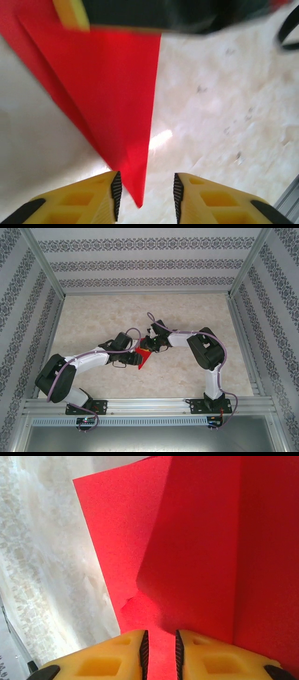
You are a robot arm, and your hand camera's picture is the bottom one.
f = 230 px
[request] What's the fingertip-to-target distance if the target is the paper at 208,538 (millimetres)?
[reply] Roughly 48 millimetres.
